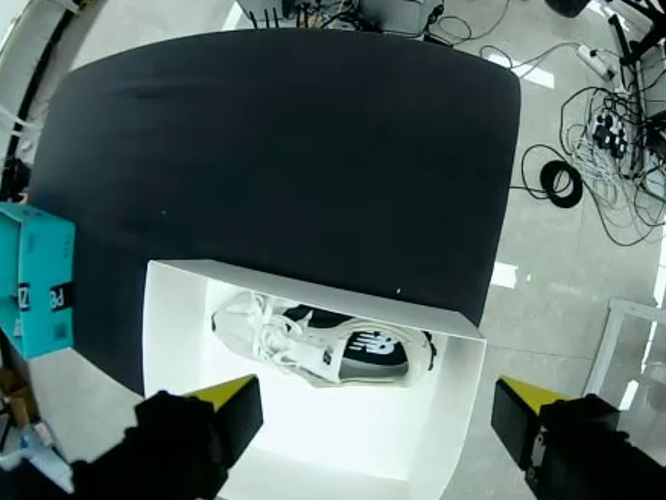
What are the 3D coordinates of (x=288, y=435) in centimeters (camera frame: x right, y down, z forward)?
(-7.9, 29.1, 44.5)

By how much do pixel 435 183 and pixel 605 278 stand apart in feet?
3.961

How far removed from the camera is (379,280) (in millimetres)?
423

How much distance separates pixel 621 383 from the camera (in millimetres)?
918

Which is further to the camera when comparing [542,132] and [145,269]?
[542,132]

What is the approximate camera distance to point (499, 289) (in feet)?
3.634

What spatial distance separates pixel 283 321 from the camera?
37.2cm

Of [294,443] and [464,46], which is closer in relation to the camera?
[294,443]

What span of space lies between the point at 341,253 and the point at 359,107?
0.692 feet

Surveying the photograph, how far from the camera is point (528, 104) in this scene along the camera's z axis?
1.065m

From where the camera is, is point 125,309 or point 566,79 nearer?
point 125,309

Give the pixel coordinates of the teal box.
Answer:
[34,278]

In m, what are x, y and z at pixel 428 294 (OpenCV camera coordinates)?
(0.126, 0.058, 0.410)

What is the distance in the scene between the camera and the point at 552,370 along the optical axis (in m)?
1.057

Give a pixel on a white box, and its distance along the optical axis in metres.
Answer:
(435, 436), 0.350 metres

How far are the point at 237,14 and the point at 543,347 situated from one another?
7.070ft

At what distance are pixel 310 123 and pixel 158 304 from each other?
0.320m

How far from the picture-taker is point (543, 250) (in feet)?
3.514

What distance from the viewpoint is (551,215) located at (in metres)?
1.063
